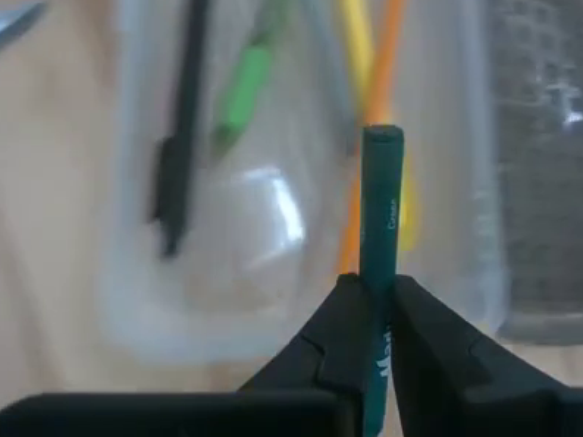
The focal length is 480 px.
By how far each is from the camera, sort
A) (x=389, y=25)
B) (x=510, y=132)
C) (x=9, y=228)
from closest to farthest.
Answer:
1. (x=9, y=228)
2. (x=389, y=25)
3. (x=510, y=132)

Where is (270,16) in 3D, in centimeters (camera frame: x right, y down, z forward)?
(-0.8, -7.9, 18.7)

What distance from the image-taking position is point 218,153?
179 mm

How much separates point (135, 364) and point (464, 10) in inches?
7.32

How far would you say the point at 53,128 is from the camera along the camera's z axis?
0.551 ft

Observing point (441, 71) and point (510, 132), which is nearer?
point (441, 71)

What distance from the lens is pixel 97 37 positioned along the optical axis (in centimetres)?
17.9

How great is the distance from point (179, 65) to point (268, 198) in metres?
0.058

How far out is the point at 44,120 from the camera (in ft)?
0.550

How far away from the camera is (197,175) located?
0.176m

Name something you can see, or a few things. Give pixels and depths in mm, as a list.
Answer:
- dark green pen [376,225]: 94 mm
- box tray [297,210]: 187 mm

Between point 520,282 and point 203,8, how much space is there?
0.594 feet

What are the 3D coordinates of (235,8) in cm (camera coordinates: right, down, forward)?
(-2.2, -8.6, 19.4)

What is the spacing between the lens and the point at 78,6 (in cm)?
17.8

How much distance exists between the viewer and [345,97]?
20.2cm

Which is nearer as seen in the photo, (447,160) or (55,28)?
(55,28)

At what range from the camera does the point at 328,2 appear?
8.13 inches

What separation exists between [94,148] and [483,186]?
14.2 centimetres
